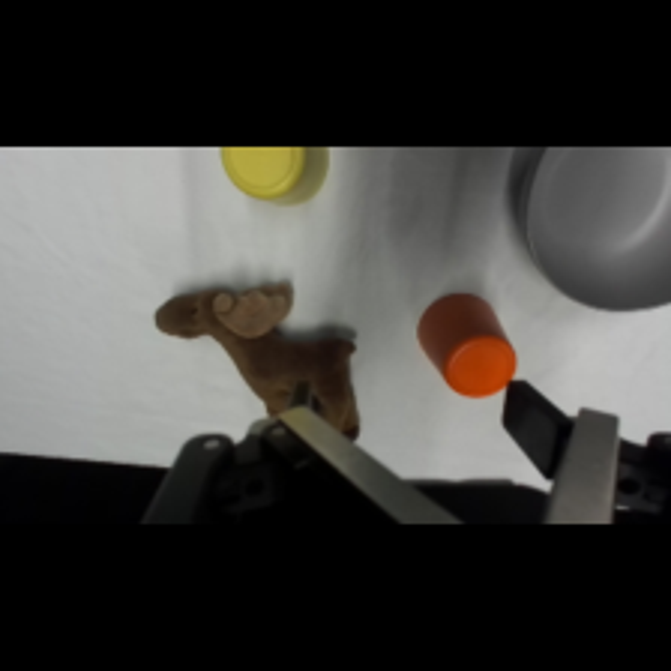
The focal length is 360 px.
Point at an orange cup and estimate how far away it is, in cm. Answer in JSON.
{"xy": [465, 345], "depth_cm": 29.1}
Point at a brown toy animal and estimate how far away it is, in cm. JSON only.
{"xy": [271, 348], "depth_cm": 33.7}
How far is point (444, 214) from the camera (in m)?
0.324
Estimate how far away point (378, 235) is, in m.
0.334
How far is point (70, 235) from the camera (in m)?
0.351
